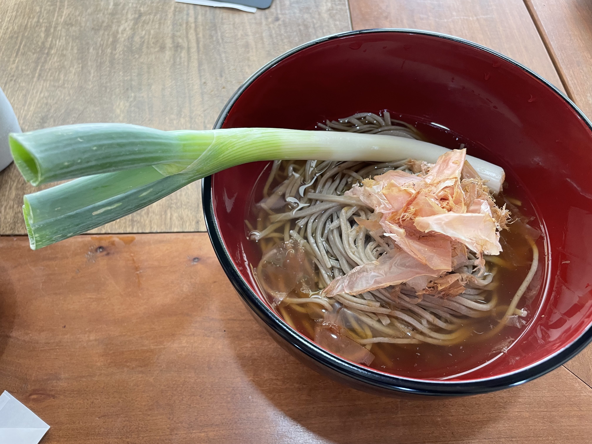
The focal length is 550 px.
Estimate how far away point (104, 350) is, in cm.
34.6
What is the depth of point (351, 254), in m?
0.380
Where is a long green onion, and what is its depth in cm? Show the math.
Pixel: (169, 166)
Endpoints: (27, 177), (496, 166)
Apparent span = sqrt((496 - 27)^2 + (177 - 166)^2) = 469 px
Actual span: about 24.0 cm
Depth = focal length * actual span / apparent span = 550 * 24.0 / 469 = 28.1 cm
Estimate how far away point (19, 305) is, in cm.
35.8
